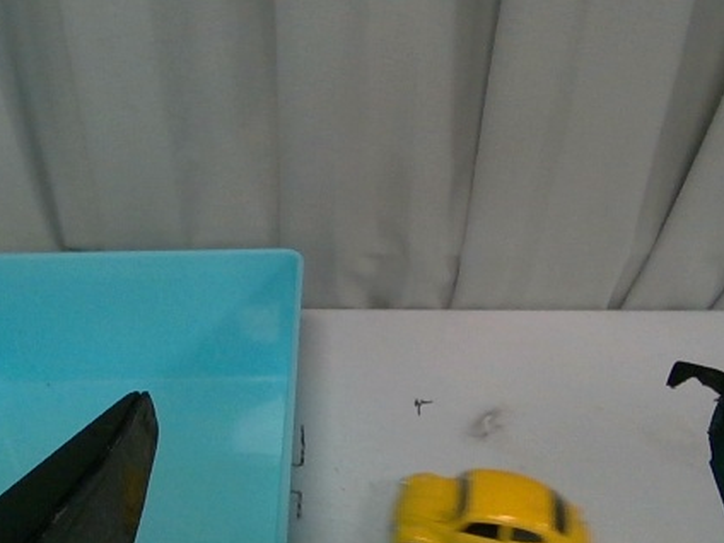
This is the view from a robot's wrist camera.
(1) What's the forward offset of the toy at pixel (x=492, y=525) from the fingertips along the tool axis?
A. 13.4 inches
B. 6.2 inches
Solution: B.
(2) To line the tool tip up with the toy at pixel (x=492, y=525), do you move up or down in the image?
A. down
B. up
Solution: A.
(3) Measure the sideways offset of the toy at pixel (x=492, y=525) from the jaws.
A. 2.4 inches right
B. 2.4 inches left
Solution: A.
